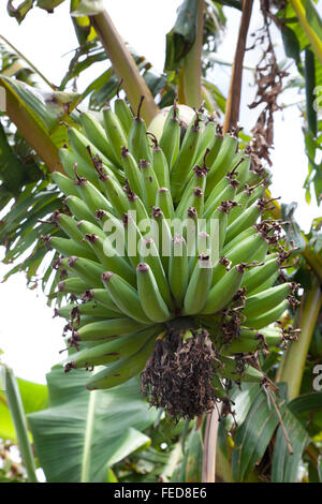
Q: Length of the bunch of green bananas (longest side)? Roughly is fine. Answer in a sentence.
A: Based on the photo, the length of the bunch of green bananas is estimated at 2 feet.
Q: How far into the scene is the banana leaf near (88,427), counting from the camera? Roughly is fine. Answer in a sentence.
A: From where the picture was taken, the banana leaf near (88,427) is about 7 feet away.
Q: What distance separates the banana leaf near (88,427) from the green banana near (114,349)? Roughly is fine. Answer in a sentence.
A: The green banana near (114,349) lies at a distance from the banana leaf near (88,427) of about 3 feet.
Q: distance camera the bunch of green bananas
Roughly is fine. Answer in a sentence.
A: From the lens, the bunch of green bananas is about 5 feet away.
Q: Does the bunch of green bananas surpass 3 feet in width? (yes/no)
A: no
